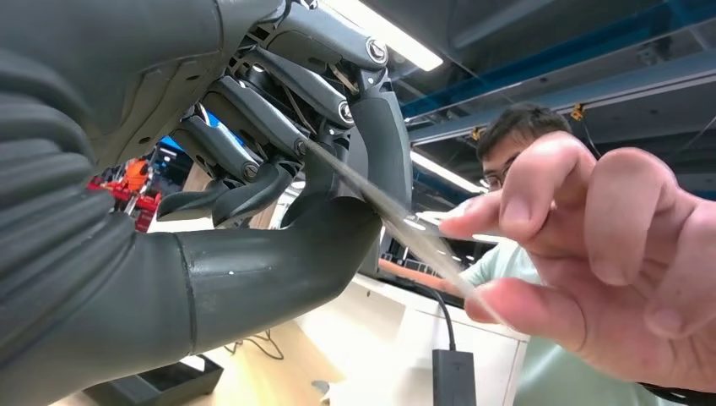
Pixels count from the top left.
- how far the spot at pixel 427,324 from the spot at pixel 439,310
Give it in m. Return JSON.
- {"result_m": 0.023}
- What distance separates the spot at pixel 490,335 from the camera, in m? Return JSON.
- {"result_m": 0.496}
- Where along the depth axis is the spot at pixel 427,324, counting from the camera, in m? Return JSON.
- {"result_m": 0.452}
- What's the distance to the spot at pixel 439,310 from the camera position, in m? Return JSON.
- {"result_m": 0.459}
